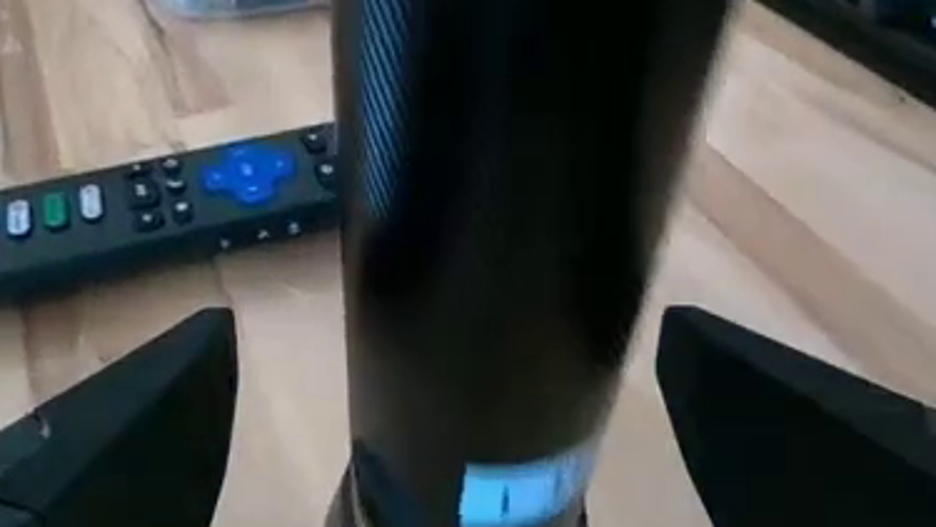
**Q: lateral offset of the flashlight at (537, 131) from the end effector's fingertips.**
right by 0.3 cm

